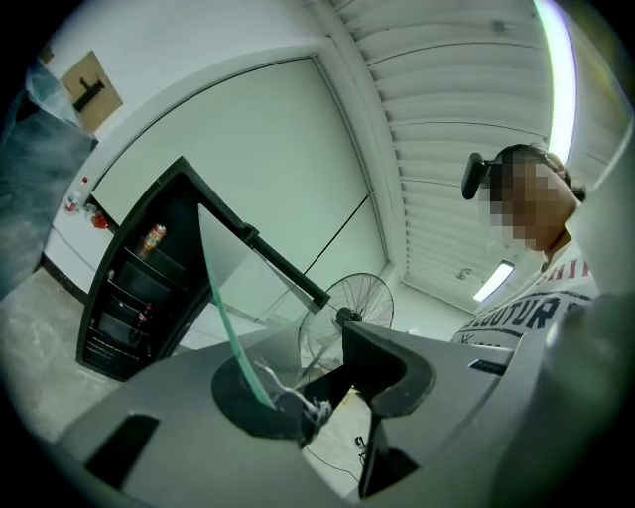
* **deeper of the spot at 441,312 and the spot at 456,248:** The spot at 441,312
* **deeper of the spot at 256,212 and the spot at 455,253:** The spot at 455,253
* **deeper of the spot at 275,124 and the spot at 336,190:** The spot at 336,190
